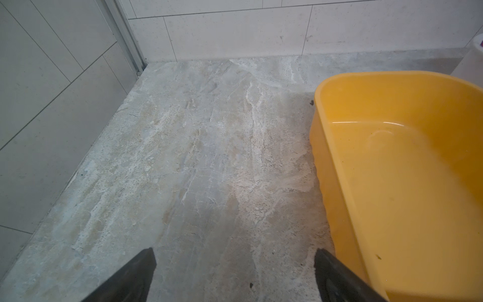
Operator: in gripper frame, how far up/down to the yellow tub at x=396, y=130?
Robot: 2.3 cm up.
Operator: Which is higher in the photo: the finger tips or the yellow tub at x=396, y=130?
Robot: The yellow tub at x=396, y=130.
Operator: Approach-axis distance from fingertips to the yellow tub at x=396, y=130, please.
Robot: 14.9 cm.
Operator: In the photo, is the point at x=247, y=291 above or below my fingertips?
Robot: Below.
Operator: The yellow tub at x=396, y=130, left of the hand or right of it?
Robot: Right.
